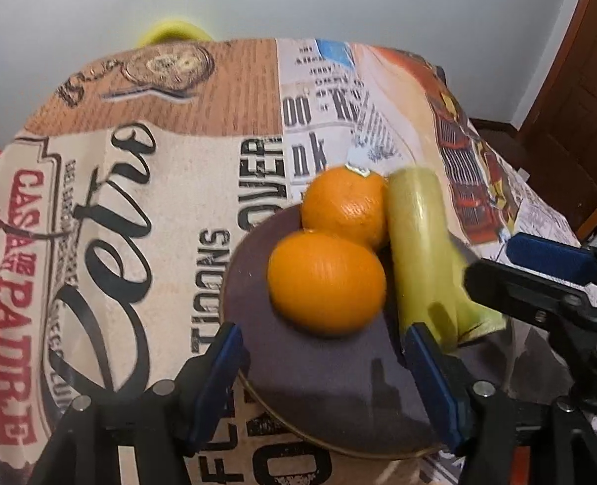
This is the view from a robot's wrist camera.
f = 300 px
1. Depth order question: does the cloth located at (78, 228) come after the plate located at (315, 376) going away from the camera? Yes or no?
yes
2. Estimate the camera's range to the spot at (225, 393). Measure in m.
0.091 metres from the camera.
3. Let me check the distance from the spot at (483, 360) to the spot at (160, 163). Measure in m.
I'd say 0.298 metres.
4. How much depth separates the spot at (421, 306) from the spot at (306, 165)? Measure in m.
The spot at (306, 165) is 0.128 metres farther back.
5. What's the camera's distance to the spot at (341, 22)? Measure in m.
It's about 0.978 metres away.
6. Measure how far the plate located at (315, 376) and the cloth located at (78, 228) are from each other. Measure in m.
They're about 0.203 metres apart.
